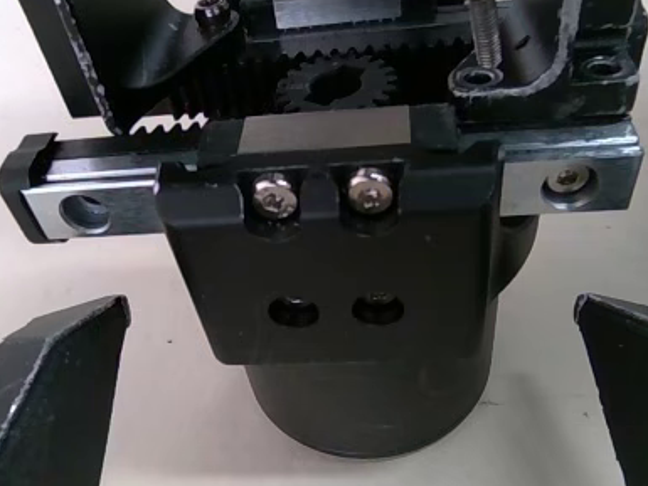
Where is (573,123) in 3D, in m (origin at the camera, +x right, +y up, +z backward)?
(0.028, 0.013, -0.075)

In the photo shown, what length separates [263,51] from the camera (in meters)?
0.099

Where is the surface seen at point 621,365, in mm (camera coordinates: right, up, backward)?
(40, -17, -89)

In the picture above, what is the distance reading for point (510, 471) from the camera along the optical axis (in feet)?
0.363

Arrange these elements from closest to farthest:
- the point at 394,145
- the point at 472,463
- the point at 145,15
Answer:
the point at 394,145, the point at 145,15, the point at 472,463

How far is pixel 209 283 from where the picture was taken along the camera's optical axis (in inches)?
3.03

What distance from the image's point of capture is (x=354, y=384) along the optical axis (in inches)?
3.93

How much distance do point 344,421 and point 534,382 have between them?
0.127 ft

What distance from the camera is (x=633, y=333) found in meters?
0.086

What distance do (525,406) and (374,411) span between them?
1.26 inches

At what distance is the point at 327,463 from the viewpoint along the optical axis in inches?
4.57

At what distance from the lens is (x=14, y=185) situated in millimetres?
81

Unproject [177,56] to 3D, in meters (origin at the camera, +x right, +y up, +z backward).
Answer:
(-0.020, 0.026, -0.092)

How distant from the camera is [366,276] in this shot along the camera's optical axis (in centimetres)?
7.4

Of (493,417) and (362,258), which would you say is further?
(493,417)

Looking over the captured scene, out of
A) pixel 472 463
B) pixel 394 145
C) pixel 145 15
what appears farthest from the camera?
pixel 472 463

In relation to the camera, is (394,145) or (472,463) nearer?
(394,145)

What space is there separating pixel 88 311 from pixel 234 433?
4.7 centimetres

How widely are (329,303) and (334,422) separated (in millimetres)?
38

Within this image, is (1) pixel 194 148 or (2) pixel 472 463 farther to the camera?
(2) pixel 472 463

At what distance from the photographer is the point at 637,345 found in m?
0.085

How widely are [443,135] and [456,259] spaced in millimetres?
13

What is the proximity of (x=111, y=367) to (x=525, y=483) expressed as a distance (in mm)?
69
